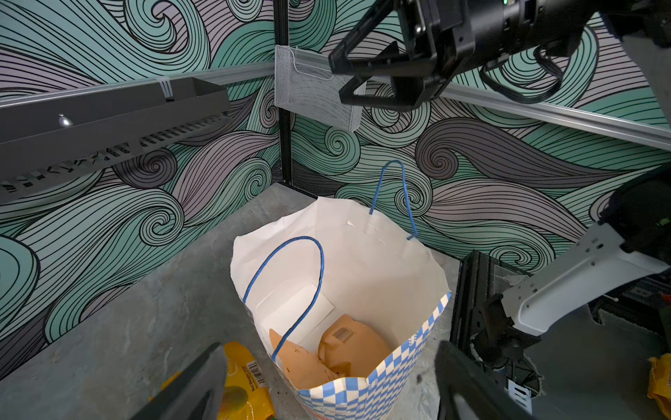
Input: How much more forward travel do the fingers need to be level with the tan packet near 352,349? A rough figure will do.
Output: Approximately 0.24 m.
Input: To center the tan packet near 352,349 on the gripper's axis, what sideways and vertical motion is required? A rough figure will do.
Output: 0.05 m right, 0.33 m down.
